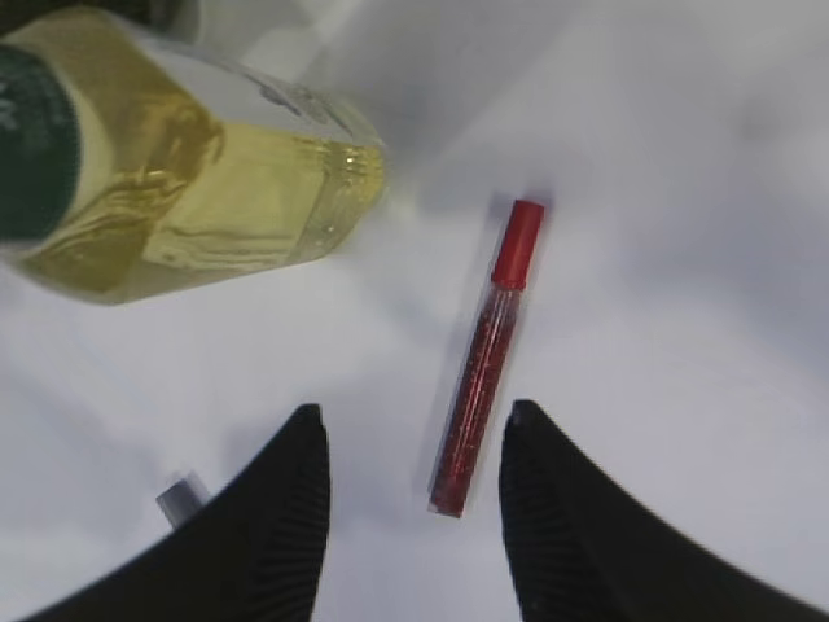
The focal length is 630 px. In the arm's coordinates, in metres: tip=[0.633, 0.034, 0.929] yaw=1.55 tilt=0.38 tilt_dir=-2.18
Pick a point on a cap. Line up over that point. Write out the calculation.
Cap: pixel (511, 271)
Spot straight below the gripper: (510, 285)
Error right in the picture ≈ 0.000 m
Error up in the picture ≈ 0.006 m
Picture right, in the arm's axes = (cos(yaw), sin(yaw)) = (cos(1.55), sin(1.55)) = (0.021, 1.000)
Picture up, in the arm's axes = (-sin(yaw), cos(yaw)) = (-1.000, 0.021)
Move = error right · picture right + error up · picture up = 0.000 · (0.021, 1.000) + 0.006 · (-1.000, 0.021) = (-0.006, 0.000) m
New position = tip + move = (0.633, 0.034) + (-0.006, 0.000) = (0.627, 0.034) m
Length of the move = √((-0.006)² + 0.000²) = 0.006 m
Lined up already (within 0.02 m)? 0.006 < 0.02, so yes
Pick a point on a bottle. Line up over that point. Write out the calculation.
Bottle: pixel (165, 167)
Spot straight below the gripper: (510, 285)
Error right in the picture ≈ -0.061 m
Error up in the picture ≈ 0.047 m
Picture right, in the arm's axes = (cos(yaw), sin(yaw)) = (cos(1.55), sin(1.55)) = (0.021, 1.000)
Picture up, in the arm's axes = (-sin(yaw), cos(yaw)) = (-1.000, 0.021)
Move = error right · picture right + error up · picture up = -0.061 · (0.021, 1.000) + 0.047 · (-1.000, 0.021) = (-0.048, -0.060) m
New position = tip + move = (0.633, 0.034) + (-0.048, -0.060) = (0.585, -0.026) m
Length of the move = √((-0.048)² + (-0.060)²) = 0.077 m
Lined up already (within 0.02 m)? 0.077 ≥ 0.02, so no
